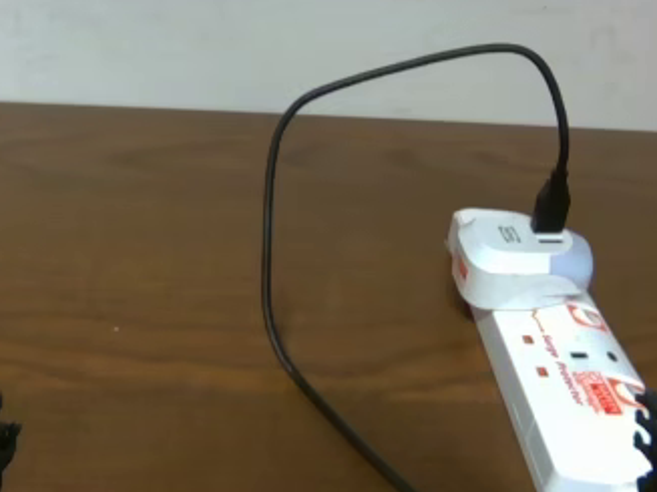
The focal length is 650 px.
* **the black plug left or right of hand:** right
* **the white adapter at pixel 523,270 horizontal offset from tool tip:** right: 10.9cm
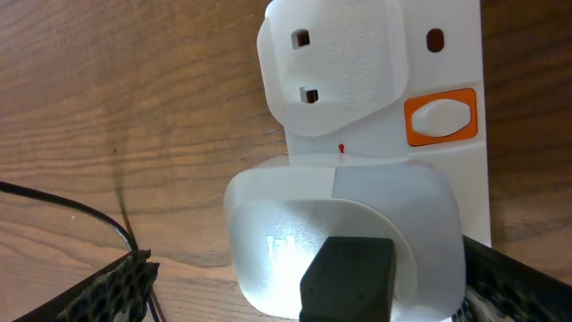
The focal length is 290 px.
* **the black plug left or right of hand:** right
* **the white adapter at pixel 372,62 horizontal offset from tool tip:** right: 2.8cm
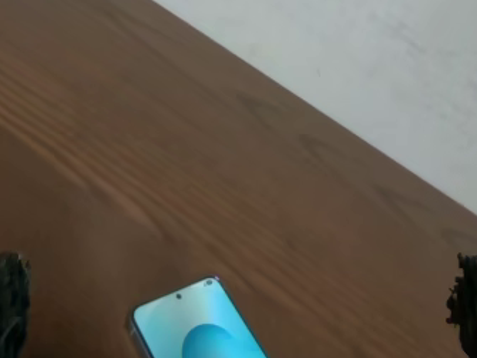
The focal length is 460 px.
* **the phone left or right of hand:** left
